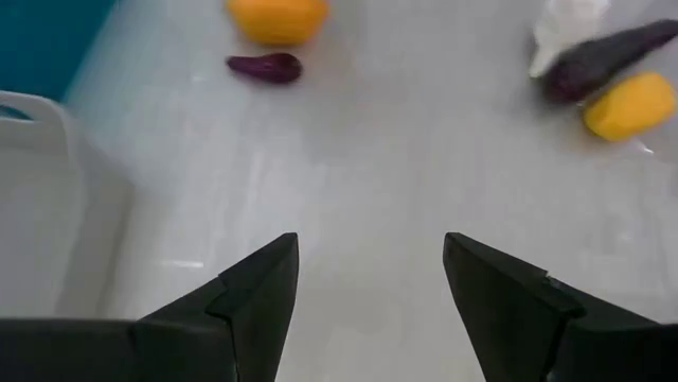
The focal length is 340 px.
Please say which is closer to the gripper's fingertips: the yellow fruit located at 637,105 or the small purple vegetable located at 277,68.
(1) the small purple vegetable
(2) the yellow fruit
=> (1)
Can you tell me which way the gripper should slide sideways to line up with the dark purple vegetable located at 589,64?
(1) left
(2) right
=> (2)
